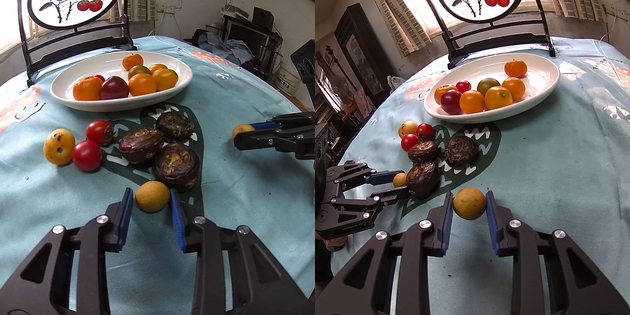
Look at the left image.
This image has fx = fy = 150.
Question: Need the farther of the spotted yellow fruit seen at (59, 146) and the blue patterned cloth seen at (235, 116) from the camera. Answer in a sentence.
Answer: The blue patterned cloth is deeper.

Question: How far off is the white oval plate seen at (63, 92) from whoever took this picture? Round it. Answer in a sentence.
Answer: It's roughly 20 cm from the lens.

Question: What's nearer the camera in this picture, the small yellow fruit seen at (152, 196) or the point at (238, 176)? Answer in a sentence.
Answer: That would be the small yellow fruit seen at (152, 196).

